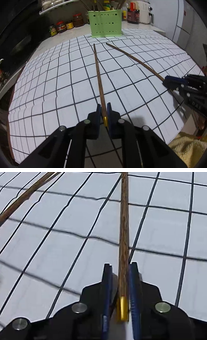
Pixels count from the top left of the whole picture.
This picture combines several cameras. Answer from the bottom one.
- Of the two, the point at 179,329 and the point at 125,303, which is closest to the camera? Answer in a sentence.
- Comparing how far the point at 179,329 and the point at 125,303 are from the camera, the nearer is the point at 179,329.
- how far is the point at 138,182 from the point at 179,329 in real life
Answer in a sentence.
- The Euclidean distance from the point at 179,329 to the point at 138,182 measures 16.4 cm.
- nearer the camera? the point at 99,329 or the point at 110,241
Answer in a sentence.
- In the comparison between the point at 99,329 and the point at 110,241, the closer to the camera is the point at 99,329.
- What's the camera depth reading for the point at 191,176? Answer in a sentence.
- From where the picture was taken, the point at 191,176 is about 18.4 cm away.
